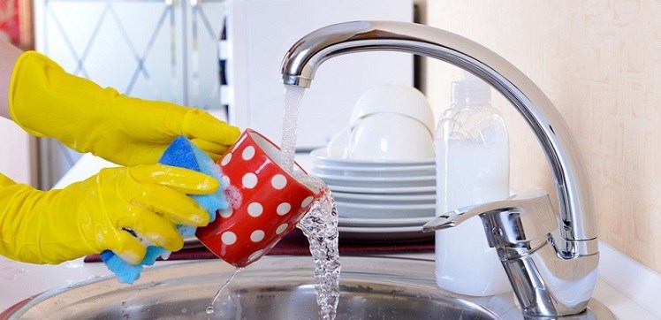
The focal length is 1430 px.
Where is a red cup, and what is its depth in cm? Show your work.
Location: (255, 201)
Opposite edges: (236, 265), (273, 143)
Apparent span = √((273 - 236)² + (265 - 143)²) = 127 px
Actual span ≈ 11.2 cm
Depth = focal length · actual span / apparent span = 1430 · 11.2 / 127 = 126.1 cm
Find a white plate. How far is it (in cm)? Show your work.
Location: (332, 161)
Opposite edges: (310, 155), (434, 163)
Apparent span = √((434 - 310)² + (163 - 155)²) = 124 px
Actual span ≈ 15.8 cm
Depth = focal length · actual span / apparent span = 1430 · 15.8 / 124 = 182.2 cm
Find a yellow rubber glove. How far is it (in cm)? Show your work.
Location: (106, 117)
Opposite edges: (9, 90), (226, 147)
Apparent span = √((226 - 9)² + (147 - 90)²) = 224 px
Actual span ≈ 22.5 cm
Depth = focal length · actual span / apparent span = 1430 · 22.5 / 224 = 143.6 cm
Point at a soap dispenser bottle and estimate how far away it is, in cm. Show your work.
Location: (470, 186)
Opposite edges: (468, 294), (470, 73)
Apparent span = √((470 - 468)² + (294 - 73)²) = 221 px
Actual span ≈ 21.0 cm
Depth = focal length · actual span / apparent span = 1430 · 21.0 / 221 = 135.9 cm
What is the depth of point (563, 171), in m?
1.221
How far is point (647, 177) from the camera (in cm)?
132.2
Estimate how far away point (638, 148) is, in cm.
134.0
